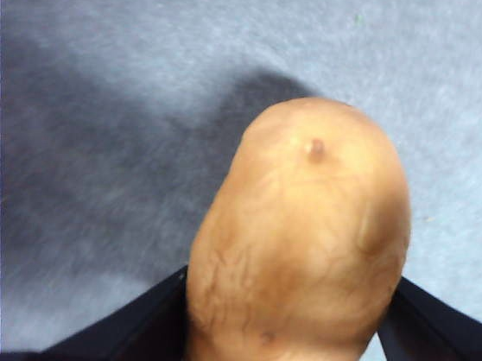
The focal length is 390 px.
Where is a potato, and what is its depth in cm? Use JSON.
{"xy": [297, 247], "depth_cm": 8.4}
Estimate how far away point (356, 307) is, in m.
0.089
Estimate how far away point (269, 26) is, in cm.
14.0
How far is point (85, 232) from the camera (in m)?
0.146
